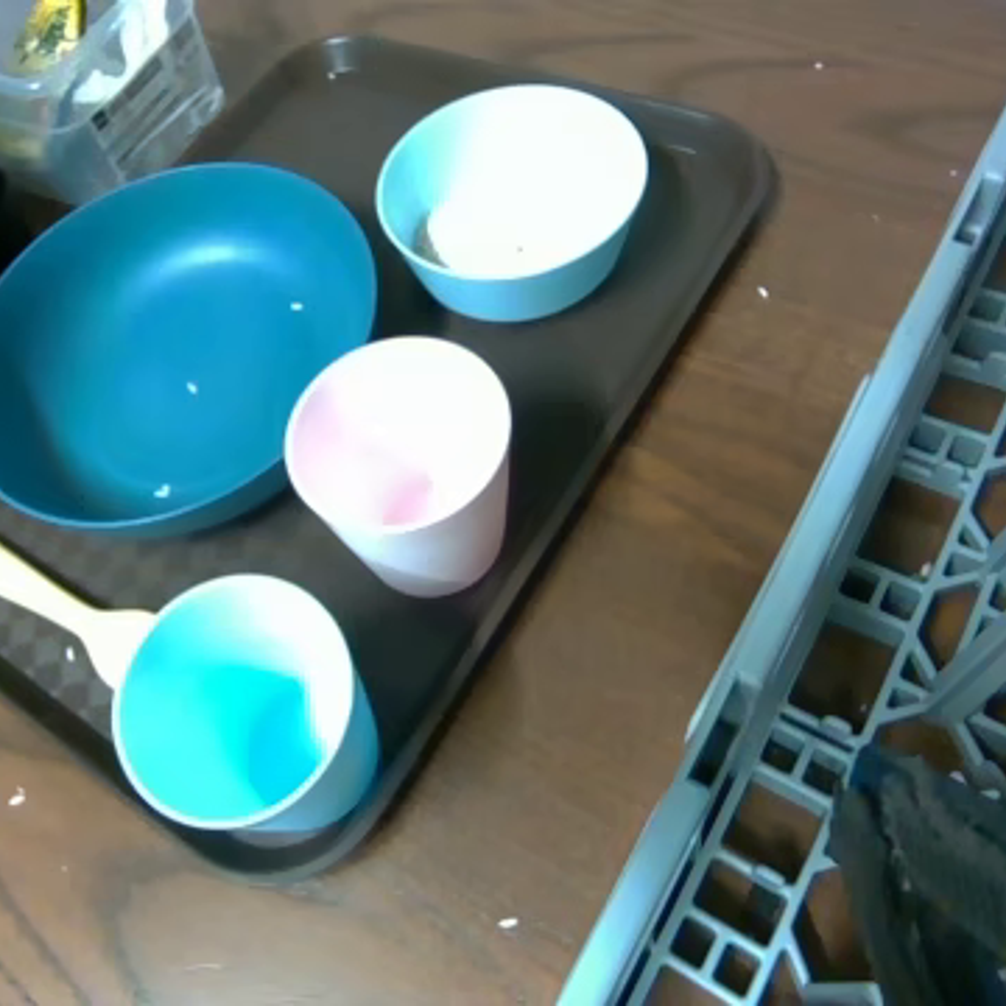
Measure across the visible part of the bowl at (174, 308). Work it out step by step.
Physical size ≈ 19.5 cm
Opposite edges: (62, 523), (260, 167)
Size in pixels = sqrt((260 - 62)^2 + (523 - 167)^2) = 407 px
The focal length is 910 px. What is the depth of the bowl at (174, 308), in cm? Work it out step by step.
Distance from the camera = focal length * physical size / size in pixels = 910 * 19.5 / 407 = 43.6 cm
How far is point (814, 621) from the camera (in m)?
0.299
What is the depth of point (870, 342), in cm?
37.7
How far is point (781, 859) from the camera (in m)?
0.288
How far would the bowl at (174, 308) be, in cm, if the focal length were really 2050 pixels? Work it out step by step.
Distance from the camera = focal length * physical size / size in pixels = 2050 * 19.5 / 407 = 98.2 cm
